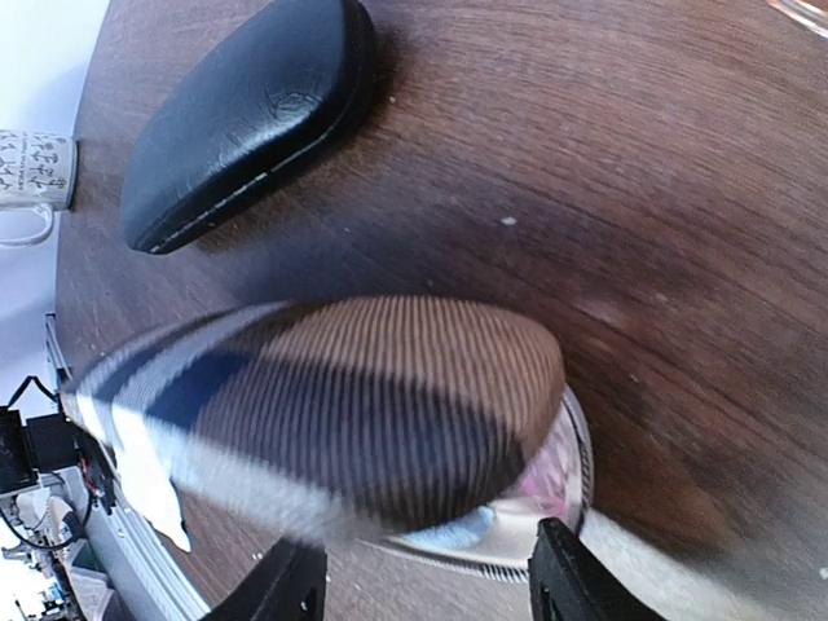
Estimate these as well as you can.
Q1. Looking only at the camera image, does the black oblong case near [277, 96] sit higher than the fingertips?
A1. Yes

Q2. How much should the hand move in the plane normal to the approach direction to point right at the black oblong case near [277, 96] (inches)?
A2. 1.7 in to the left, 3.8 in up

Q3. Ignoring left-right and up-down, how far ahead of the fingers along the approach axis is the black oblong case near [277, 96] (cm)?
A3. Around 6.2 cm

